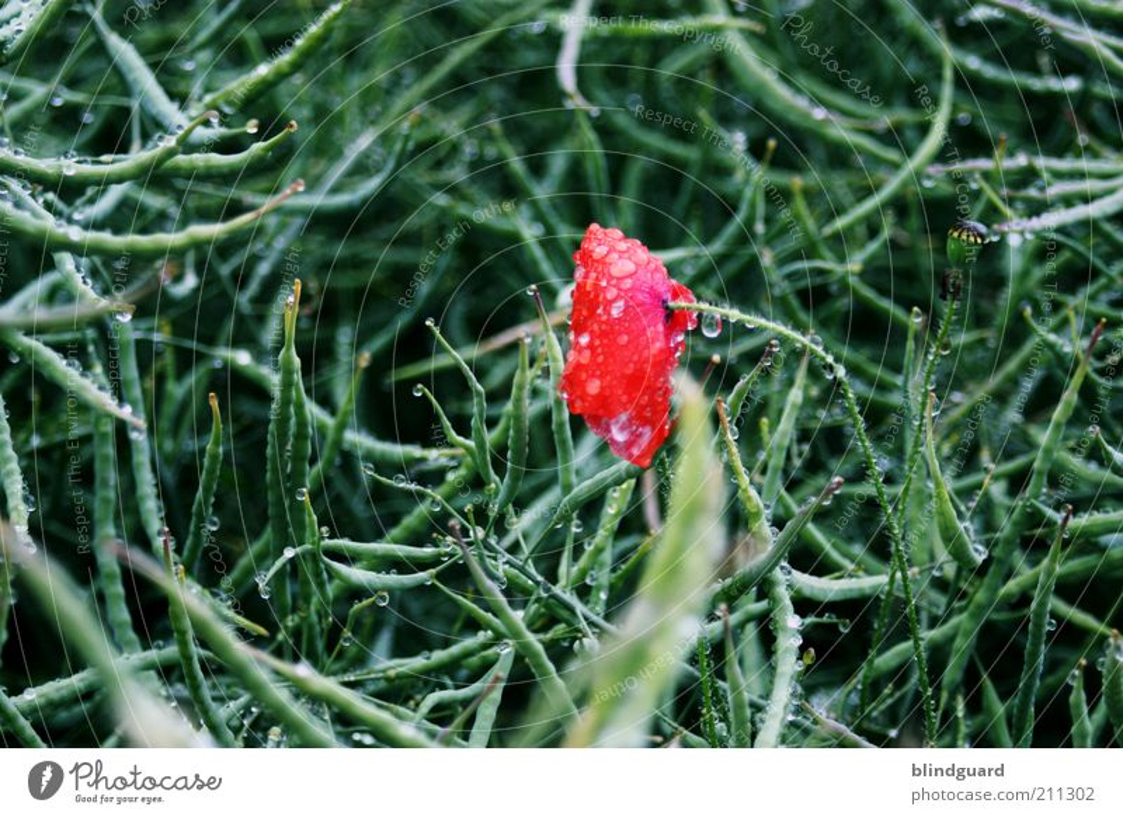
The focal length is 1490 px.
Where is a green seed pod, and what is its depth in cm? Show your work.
Pixel: (946, 507)
Endpoints: (928, 393), (967, 569)
Size in pixels = √((967 − 928)² + (569 − 393)²) = 180 px
True size ≈ 4.7 cm
Distance = focal length × true size ÷ size in pixels = 1490 × 4.7 ÷ 180 = 38.9 cm
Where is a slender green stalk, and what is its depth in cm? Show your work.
Pixel: (869, 472)
Endpoints: (772, 320), (932, 741)
Size in pixels = √((932 − 772)² + (741 − 320)²) = 450 px
True size ≈ 11.2 cm
Distance = focal length × true size ÷ size in pixels = 1490 × 11.2 ÷ 450 = 37.1 cm
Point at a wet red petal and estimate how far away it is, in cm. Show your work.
Pixel: (623, 343)
Endpoints: (618, 230), (629, 461)
Size in pixels = √((629 − 618)² + (461 − 230)²) = 231 px
True size ≈ 5.8 cm
Distance = focal length × true size ÷ size in pixels = 1490 × 5.8 ÷ 231 = 37.4 cm
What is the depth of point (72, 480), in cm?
44.7
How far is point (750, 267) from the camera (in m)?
0.488
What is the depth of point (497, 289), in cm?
50.5
